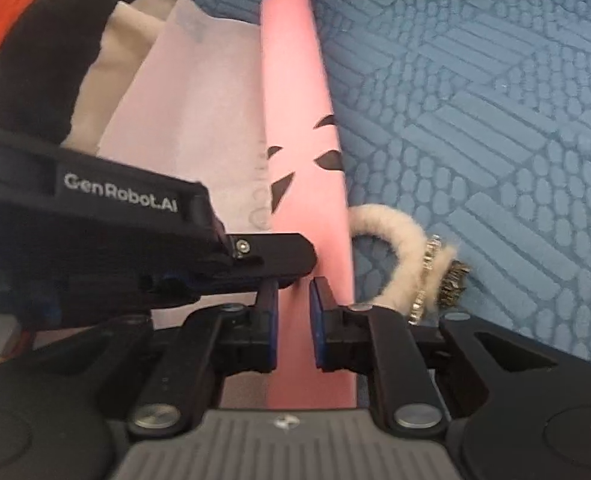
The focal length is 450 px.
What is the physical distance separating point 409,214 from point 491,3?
162mm

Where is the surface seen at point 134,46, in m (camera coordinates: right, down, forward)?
(-0.126, -0.149, 0.307)

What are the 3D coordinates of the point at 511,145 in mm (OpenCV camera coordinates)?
(106, -44, 197)

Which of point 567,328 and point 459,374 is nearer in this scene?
point 459,374

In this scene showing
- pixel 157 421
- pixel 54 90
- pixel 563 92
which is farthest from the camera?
pixel 54 90

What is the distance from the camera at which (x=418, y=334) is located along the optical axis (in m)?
0.090

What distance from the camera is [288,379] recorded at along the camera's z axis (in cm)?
13.8

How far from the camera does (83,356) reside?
0.245ft

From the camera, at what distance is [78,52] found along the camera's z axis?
0.279 metres

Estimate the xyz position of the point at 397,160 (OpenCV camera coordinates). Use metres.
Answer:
(0.052, -0.040, 0.220)

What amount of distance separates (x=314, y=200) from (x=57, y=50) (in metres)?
0.227

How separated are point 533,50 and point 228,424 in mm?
260

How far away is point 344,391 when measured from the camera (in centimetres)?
13.3

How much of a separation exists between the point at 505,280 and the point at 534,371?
4.34 inches

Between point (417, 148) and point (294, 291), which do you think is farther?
point (417, 148)

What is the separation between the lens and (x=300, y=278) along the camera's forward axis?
153 millimetres

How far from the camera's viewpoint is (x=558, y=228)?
16.6cm

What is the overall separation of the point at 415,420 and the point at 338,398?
0.077 meters

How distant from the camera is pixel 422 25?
268 mm

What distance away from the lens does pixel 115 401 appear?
2.63 inches

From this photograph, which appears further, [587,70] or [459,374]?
[587,70]

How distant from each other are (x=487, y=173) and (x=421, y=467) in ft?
0.569

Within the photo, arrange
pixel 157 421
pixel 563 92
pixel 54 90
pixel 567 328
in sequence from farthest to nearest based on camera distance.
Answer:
1. pixel 54 90
2. pixel 563 92
3. pixel 567 328
4. pixel 157 421
